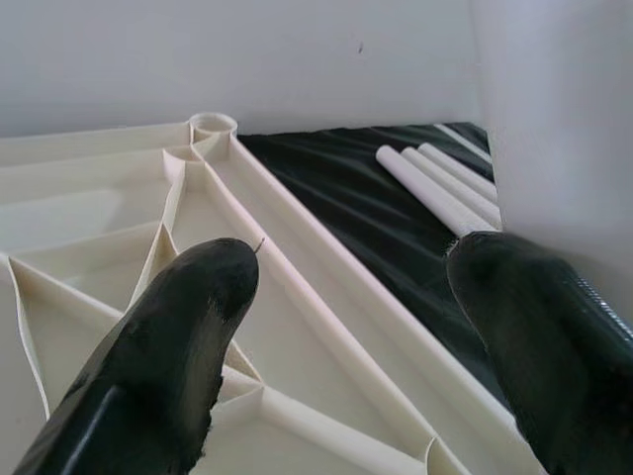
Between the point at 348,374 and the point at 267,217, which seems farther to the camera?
the point at 267,217

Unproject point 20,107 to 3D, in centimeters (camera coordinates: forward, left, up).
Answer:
(37.8, 28.5, 12.2)

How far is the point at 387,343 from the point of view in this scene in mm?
275

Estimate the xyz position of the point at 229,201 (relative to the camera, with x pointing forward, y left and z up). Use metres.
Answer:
(0.371, 0.083, 0.032)

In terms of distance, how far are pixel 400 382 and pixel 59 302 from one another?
0.722 feet

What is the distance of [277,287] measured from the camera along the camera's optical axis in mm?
311

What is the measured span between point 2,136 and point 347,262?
1.156 ft

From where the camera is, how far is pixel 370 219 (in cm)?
43.7

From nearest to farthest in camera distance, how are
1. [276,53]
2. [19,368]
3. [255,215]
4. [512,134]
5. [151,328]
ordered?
[151,328] → [512,134] → [19,368] → [255,215] → [276,53]

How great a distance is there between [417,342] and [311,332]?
0.075 metres

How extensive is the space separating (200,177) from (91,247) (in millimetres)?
131

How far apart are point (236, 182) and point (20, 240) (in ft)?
0.620

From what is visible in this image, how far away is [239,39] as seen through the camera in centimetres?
45.6

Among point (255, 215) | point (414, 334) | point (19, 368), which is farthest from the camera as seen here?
point (255, 215)

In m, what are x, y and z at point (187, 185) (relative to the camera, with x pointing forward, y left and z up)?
(0.390, 0.129, 0.049)

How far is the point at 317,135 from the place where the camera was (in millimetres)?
591

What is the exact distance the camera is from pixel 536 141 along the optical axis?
0.084 metres

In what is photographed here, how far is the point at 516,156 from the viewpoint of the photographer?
8.8 centimetres

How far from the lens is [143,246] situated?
0.316 meters

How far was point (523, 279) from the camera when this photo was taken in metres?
0.075

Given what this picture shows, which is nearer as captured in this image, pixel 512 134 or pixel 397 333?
pixel 512 134

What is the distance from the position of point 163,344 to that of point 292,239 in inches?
11.49

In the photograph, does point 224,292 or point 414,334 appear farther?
point 414,334
